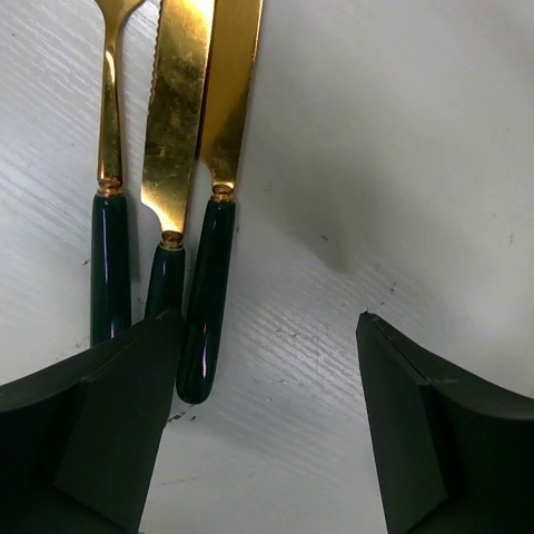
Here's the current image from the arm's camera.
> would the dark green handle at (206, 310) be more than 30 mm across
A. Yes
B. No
B
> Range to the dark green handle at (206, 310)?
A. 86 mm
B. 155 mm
B
